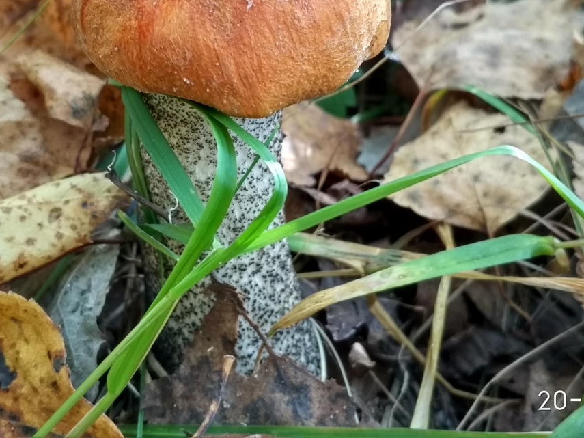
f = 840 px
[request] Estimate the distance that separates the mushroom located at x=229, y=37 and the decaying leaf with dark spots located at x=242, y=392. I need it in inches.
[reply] 3.4 in
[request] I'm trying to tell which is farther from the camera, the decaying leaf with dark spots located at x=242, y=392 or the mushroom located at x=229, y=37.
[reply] the decaying leaf with dark spots
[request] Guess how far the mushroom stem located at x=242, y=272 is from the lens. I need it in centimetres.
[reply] 20.8 cm
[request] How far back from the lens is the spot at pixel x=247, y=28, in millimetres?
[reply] 163 mm
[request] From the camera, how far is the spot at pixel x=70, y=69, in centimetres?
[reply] 25.6 cm
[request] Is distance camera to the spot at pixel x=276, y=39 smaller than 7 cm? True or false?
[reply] false
